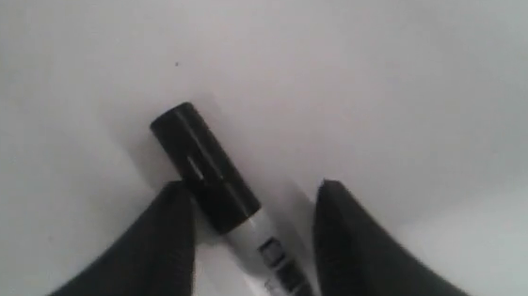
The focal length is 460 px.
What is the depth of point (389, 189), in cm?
14.1
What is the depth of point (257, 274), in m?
0.130
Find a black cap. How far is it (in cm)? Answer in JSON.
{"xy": [221, 191], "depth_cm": 12.8}
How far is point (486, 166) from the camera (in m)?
0.143
